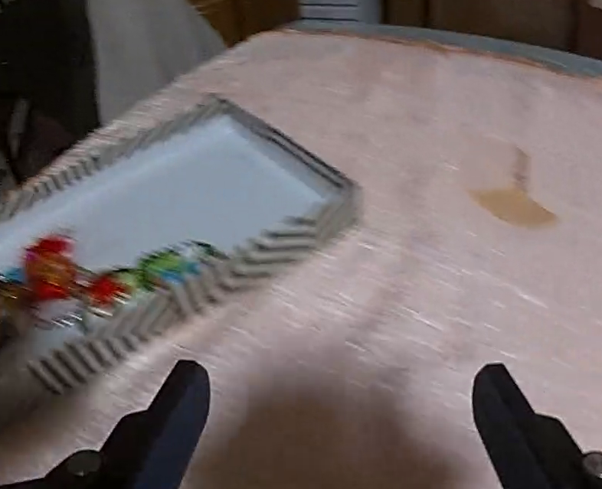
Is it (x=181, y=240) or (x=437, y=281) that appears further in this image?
(x=181, y=240)

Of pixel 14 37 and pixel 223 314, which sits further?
pixel 14 37

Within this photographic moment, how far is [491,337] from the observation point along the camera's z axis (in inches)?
10.17

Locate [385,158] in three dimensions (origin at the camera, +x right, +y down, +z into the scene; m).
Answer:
(0.076, -0.077, 0.414)

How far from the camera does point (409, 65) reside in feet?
1.877

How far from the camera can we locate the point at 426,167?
1.291 ft

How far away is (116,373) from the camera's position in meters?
0.276

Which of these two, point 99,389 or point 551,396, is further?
point 99,389

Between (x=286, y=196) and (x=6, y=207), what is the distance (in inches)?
10.89

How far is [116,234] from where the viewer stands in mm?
380

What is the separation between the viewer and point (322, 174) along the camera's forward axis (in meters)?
0.360

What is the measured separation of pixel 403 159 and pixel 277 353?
222mm

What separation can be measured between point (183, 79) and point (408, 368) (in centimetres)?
55.3

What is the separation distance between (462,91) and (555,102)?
0.110 meters

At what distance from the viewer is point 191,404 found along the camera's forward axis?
4.13 inches

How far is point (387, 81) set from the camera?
0.539 m

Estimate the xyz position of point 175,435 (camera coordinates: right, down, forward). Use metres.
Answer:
(-0.028, 0.041, 0.094)

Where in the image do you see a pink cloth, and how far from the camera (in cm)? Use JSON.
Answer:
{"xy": [587, 321], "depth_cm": 25.3}
